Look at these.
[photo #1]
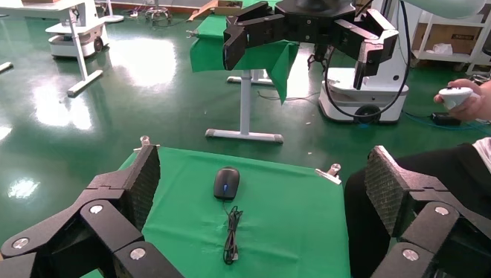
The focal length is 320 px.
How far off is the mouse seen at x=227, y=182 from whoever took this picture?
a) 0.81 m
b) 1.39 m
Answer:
a
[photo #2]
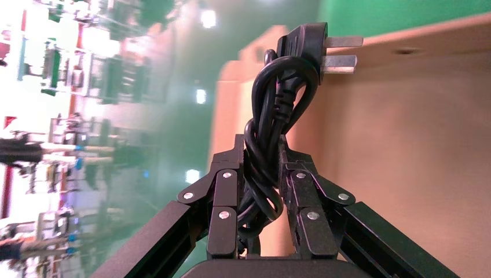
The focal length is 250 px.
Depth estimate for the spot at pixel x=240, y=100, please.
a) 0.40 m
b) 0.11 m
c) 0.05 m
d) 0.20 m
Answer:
a
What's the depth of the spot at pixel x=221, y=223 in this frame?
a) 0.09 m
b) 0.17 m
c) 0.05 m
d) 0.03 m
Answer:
a
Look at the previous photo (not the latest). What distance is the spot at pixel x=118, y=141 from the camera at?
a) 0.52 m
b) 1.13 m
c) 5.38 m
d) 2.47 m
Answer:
d
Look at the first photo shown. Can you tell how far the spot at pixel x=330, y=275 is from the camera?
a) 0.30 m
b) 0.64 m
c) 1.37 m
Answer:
b
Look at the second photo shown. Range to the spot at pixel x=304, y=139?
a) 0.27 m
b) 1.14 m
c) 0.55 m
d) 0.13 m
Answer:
a
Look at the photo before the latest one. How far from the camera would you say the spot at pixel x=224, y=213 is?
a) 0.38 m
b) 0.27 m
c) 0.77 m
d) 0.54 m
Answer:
c
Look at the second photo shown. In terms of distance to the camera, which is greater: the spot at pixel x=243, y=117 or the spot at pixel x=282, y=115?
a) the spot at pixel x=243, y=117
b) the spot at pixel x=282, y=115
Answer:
a
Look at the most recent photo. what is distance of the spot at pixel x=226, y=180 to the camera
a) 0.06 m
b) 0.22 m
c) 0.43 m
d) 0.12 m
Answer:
d
